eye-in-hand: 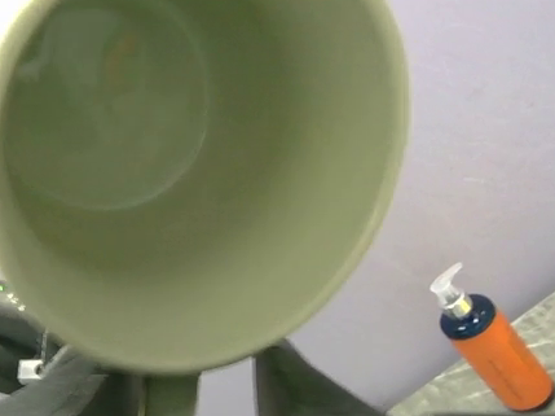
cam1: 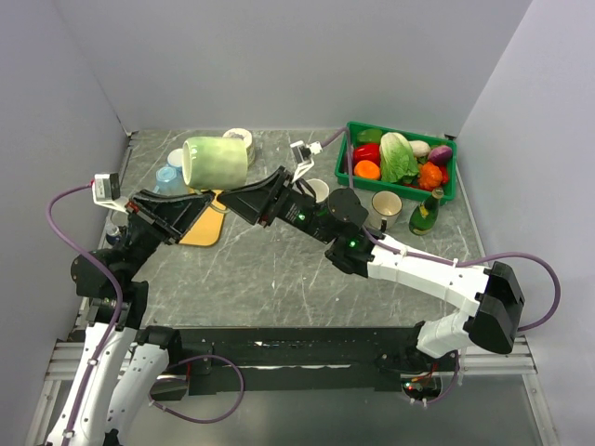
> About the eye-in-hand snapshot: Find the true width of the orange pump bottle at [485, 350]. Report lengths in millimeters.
54 millimeters
